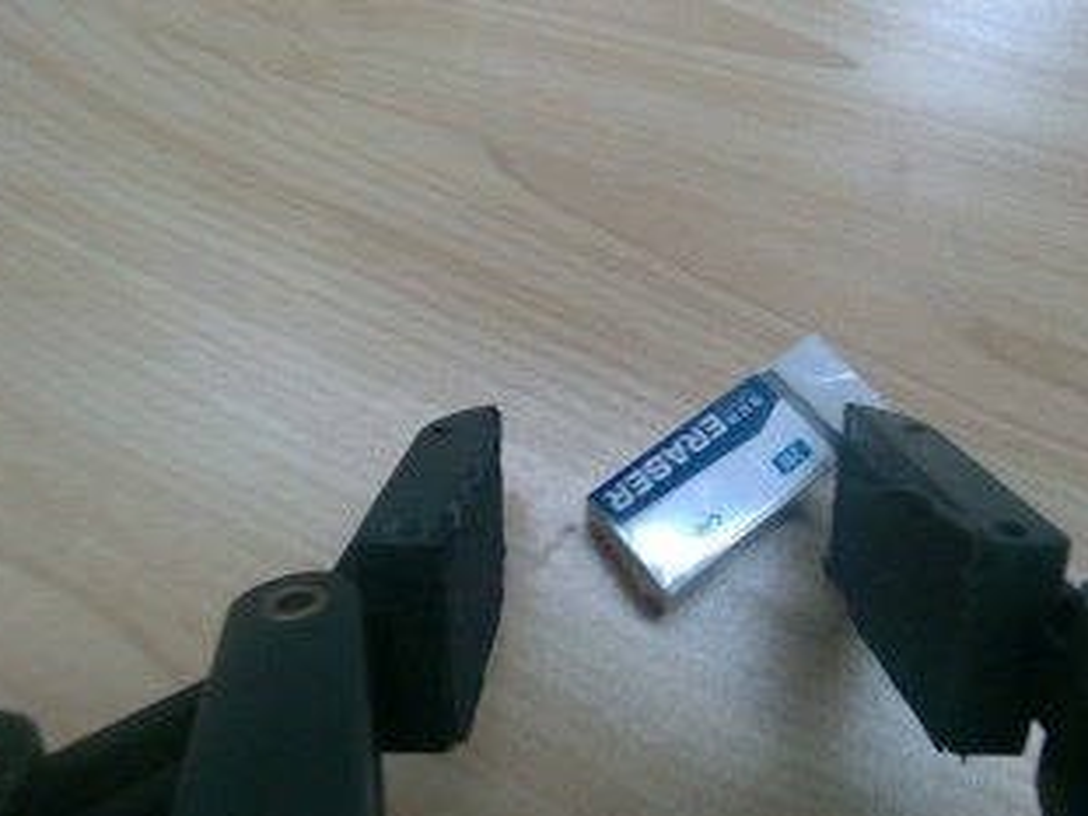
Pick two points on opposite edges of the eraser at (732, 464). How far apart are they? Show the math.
Real size ≈ 1.7 cm
Endpoints: (694, 419), (775, 515)
Size in pixels = √((775 - 694)² + (515 - 419)²) = 126 px
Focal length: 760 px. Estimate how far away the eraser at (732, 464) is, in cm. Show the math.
Distance = focal length · real size / size in pixels = 760 · 1.7 / 126 = 10.3 cm
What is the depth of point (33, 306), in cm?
12.7
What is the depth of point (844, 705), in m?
0.102
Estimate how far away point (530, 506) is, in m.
0.113
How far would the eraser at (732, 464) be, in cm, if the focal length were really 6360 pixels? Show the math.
Distance = focal length · real size / size in pixels = 6360 · 1.7 / 126 = 85.8 cm
